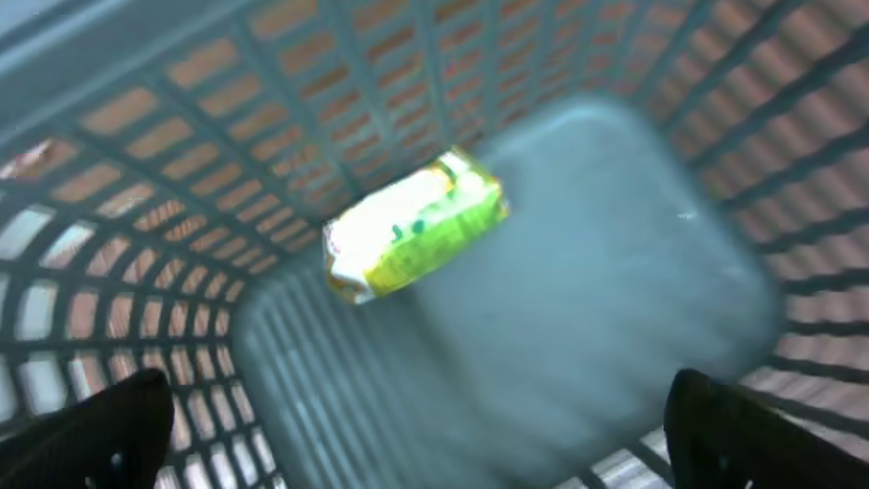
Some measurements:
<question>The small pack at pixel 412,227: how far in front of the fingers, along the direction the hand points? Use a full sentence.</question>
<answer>To be level with the small pack at pixel 412,227, the gripper must still advance 206 millimeters.</answer>
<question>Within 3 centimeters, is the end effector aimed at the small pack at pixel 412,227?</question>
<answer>No</answer>
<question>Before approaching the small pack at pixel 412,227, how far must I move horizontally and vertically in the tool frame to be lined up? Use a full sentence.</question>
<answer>The sideways and vertical offset from the gripper's axis to the small pack at pixel 412,227 is 2 millimeters right and 62 millimeters down.</answer>
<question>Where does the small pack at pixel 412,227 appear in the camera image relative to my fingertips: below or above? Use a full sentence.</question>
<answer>The small pack at pixel 412,227 appears above the fingertips in the camera image.</answer>
